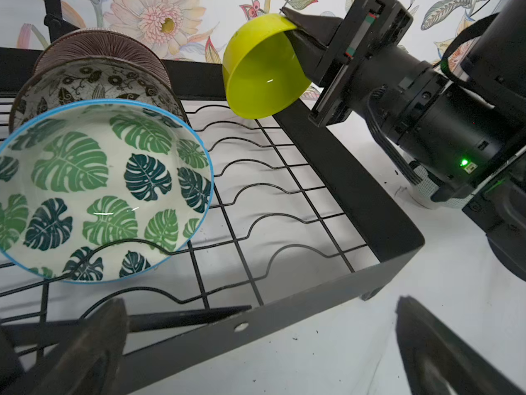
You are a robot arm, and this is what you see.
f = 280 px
which way from the pink ribbed bowl at (96, 44) is the gripper in the image, left or right? right
Which side of the black-and-white patterned bowl at (92, 80) are the jaws on in the picture, left or right? right
